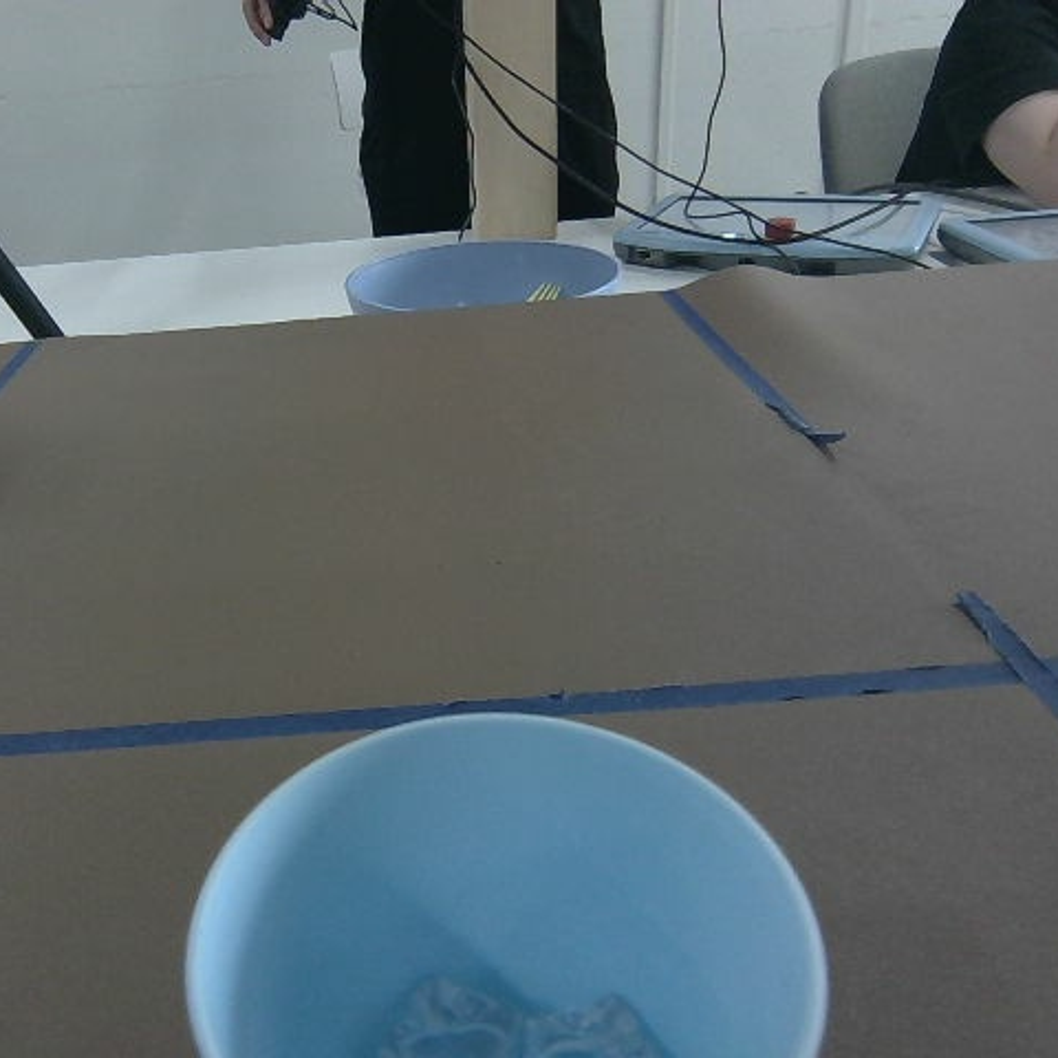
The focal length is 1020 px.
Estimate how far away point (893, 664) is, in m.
0.302
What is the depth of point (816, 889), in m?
0.233
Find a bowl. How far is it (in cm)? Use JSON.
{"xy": [541, 865], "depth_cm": 19.2}
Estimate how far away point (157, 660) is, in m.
0.333
